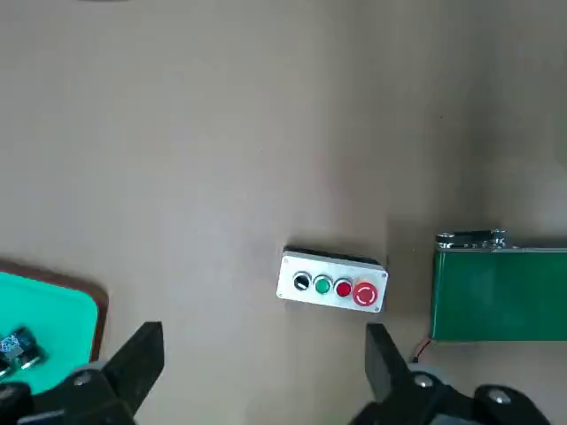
From the camera's point of view, is point x=314, y=95 more than 100 cm away?
=> No.
what depth is point x=400, y=397 at
Give it in centimetres. Roughly is fine. Tell me briefly.
=> Estimated at 9 cm.
how far apart point x=400, y=397 and point x=314, y=95
Give it in centimetres. Roughly is fine. Answer in a sentence.
=> It comes to 54 cm.
Tell me the distance from the viewpoint to point x=429, y=274. Give it in centimetres. Roughly is fine. Tell me briefly.
=> 61 cm from the camera.
what depth is point x=521, y=383 at
Give it in centimetres. Roughly is fine. Tell me briefly.
=> About 64 cm from the camera.
How far from the camera would you say point x=493, y=297 is? Give it in centimetres. Roughly is fine. Tell me briefly.
=> About 55 cm from the camera.
